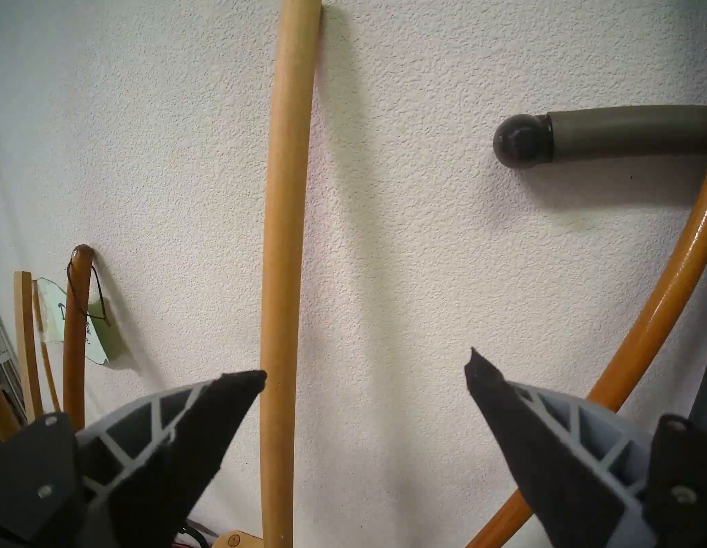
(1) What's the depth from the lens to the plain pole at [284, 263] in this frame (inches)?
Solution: 10.1 inches
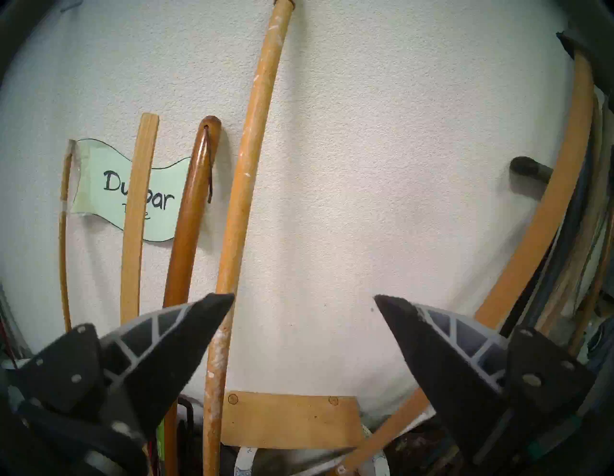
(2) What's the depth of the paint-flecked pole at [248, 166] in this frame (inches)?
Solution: 9.8 inches
